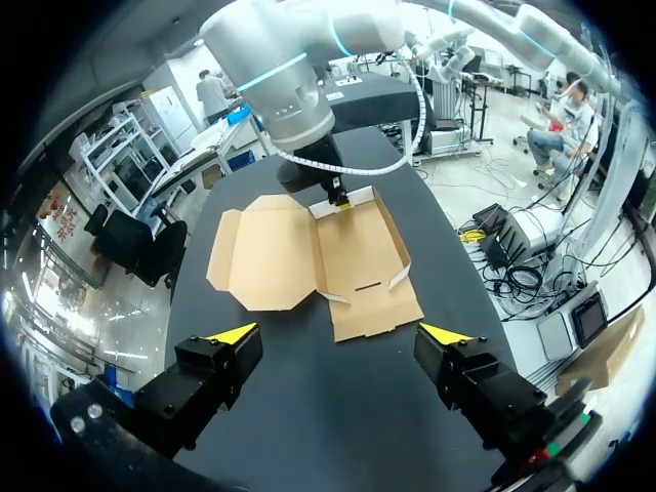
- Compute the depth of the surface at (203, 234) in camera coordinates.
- 22.9 inches
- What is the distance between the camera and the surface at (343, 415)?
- 9.7 inches
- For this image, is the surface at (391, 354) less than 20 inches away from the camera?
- yes
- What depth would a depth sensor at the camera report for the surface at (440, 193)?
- 56.6 inches
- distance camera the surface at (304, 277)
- 13.7 inches
